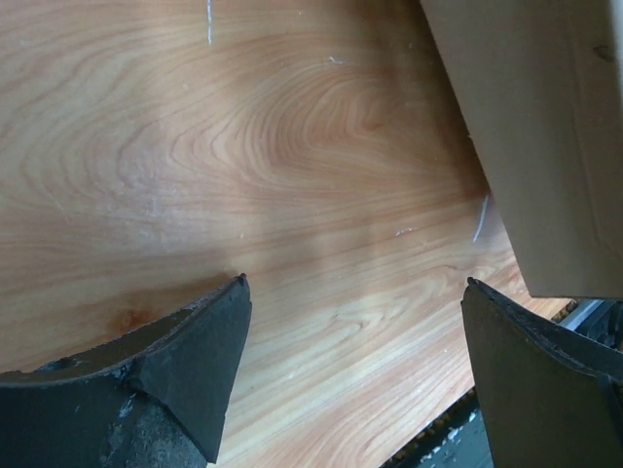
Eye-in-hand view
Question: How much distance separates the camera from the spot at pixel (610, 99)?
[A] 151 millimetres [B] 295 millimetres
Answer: [A]

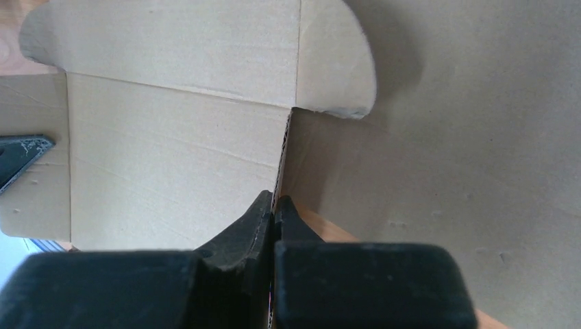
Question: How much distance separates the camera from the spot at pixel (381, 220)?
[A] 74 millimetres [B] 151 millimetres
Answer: [B]

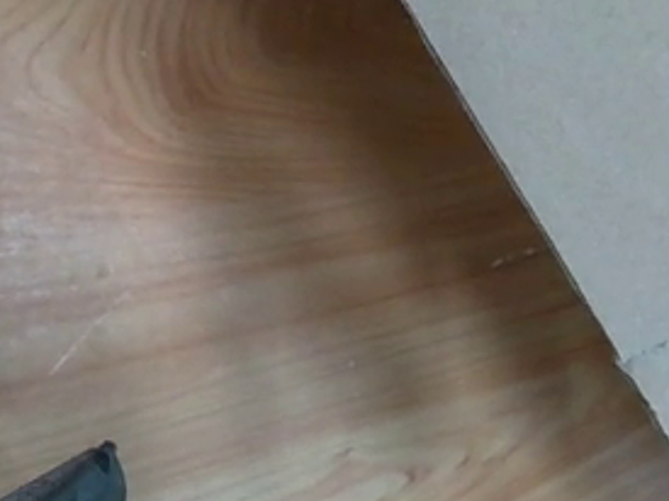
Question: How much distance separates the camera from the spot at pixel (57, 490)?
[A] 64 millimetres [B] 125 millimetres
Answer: [B]

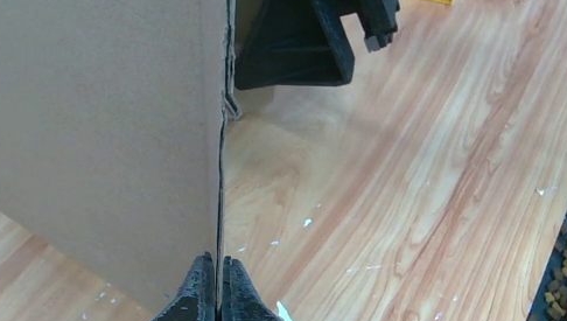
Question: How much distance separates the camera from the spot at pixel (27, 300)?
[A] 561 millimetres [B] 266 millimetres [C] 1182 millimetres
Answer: [B]

